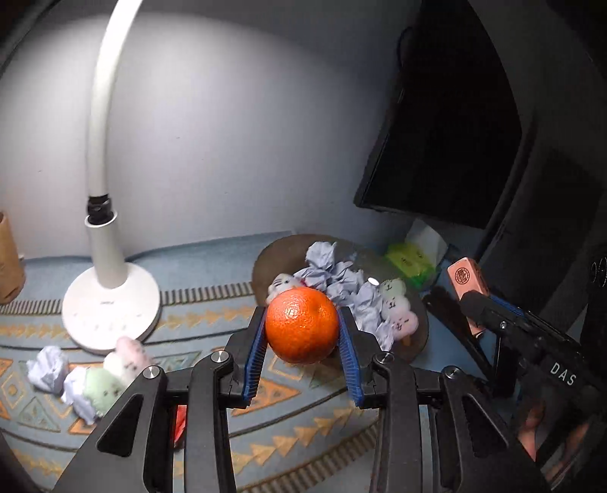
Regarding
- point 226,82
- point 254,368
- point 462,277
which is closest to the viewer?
point 254,368

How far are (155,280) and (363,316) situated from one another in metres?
0.324

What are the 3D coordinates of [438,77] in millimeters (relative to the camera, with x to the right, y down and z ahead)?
(231, -297, 257)

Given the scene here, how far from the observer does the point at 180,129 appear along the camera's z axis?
0.842 feet

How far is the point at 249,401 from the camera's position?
0.067m

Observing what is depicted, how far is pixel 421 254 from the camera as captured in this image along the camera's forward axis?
549mm

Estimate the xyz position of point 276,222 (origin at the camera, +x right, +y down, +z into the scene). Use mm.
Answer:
(-47, -60, 442)

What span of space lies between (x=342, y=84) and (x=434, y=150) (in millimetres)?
210

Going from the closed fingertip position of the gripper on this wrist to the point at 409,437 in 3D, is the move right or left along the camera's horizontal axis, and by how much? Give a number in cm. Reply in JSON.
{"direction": "right", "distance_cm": 2.9}

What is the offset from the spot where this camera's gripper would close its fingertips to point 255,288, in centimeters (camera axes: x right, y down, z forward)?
(-5.6, 0.8, 15.0)

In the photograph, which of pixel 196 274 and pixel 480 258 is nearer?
pixel 196 274

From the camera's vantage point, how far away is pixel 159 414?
5.2 cm

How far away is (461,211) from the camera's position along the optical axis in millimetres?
573

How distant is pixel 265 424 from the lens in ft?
0.660

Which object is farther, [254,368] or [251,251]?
[251,251]

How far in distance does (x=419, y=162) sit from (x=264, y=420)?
45.5cm

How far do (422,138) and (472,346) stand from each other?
0.433 metres

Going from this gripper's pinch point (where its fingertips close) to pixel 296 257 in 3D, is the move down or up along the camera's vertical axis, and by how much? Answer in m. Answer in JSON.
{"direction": "up", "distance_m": 0.028}

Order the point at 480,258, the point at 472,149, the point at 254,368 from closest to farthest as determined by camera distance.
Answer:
1. the point at 254,368
2. the point at 472,149
3. the point at 480,258

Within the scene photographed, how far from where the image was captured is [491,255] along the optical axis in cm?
141.3

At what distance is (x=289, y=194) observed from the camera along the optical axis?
41.7 cm

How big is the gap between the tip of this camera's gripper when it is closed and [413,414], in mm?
87

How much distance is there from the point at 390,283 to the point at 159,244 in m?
0.400

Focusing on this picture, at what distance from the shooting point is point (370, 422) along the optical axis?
0.228 m

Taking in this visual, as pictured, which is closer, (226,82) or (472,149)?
(226,82)

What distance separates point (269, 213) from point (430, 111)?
34.7cm

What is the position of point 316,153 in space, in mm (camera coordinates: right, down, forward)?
(27, -179, 388)
